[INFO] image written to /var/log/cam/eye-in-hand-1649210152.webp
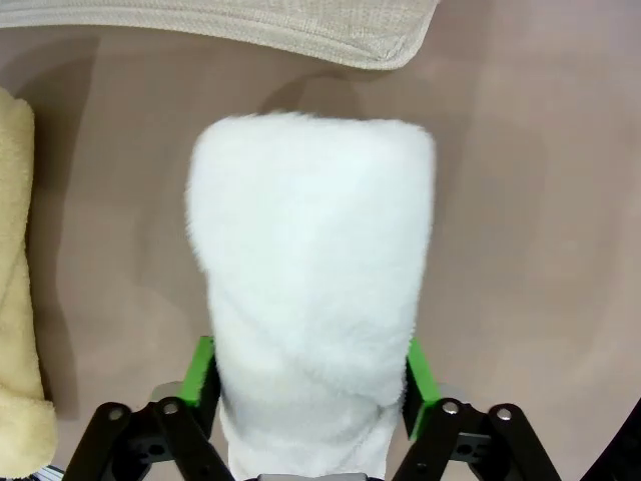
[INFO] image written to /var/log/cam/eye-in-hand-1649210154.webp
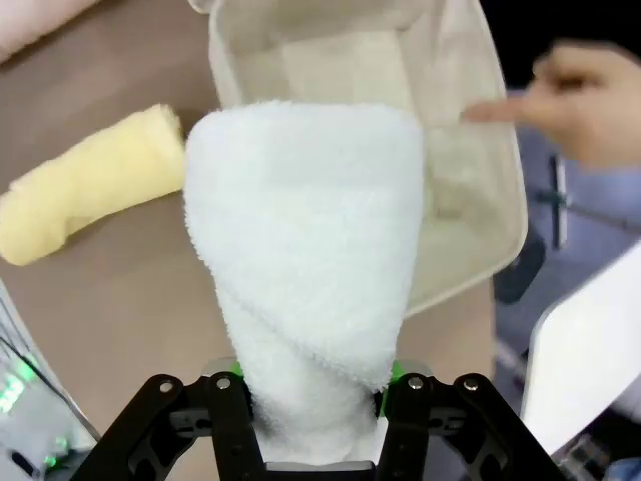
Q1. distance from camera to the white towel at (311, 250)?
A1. It's about 3.4 inches away.

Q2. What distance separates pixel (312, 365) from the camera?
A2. 4.0 inches from the camera.

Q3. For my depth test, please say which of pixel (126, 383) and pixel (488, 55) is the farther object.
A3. The more distant is pixel (126, 383).

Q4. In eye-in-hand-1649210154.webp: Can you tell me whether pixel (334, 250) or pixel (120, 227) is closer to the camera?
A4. Pixel (334, 250), it seems.

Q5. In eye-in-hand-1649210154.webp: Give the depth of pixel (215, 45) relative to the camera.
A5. Roughly 8.2 inches from the viewpoint.

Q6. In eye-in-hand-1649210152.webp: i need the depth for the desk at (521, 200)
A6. It's about 6.1 inches away.

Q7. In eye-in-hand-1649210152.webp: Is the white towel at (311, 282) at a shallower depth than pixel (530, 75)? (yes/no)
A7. yes

